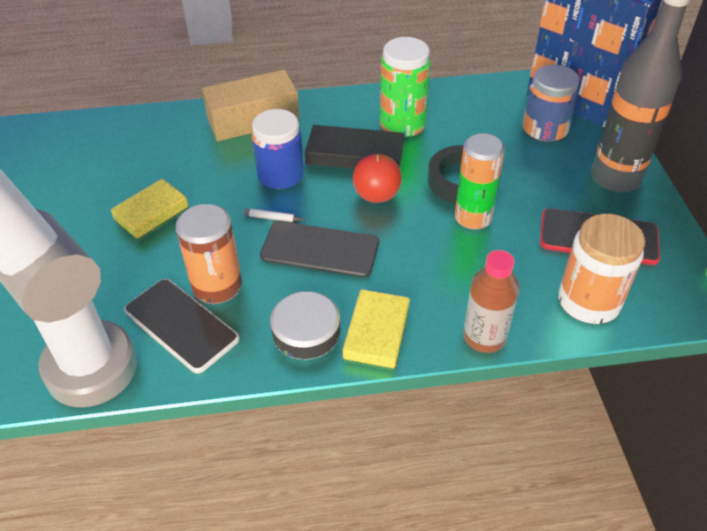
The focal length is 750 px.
Input: between the phone at <320, 249> and the bottle at <491, 303> which is further from camera
Return JSON.
Output: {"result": "phone"}
Input: What distance is the point at <164, 348> from the camera at? Measure in cm. Return JSON.
Output: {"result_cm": 92.4}
Input: Camera distance of the box at <247, 102>? Measure in cm. Return JSON.
Output: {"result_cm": 116.0}
Input: Ranking the point at <203, 370> and the point at <213, 417> by distance from the camera, which comes out farther? Return JSON.
Output: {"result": "point at <213, 417>"}
Input: camera to the point at <146, 184> distance pls
Measure in cm. Return JSON.
Output: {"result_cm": 112.4}
Input: Report the point-to-point distance between the phone at <320, 249> and the box at <247, 102>. Measure in cm. Return JSON.
Output: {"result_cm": 29.4}
Input: Identify the one closer to the camera: the point at <90, 400> or the point at <639, 126>. Return JSON.
Output: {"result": "point at <90, 400>"}
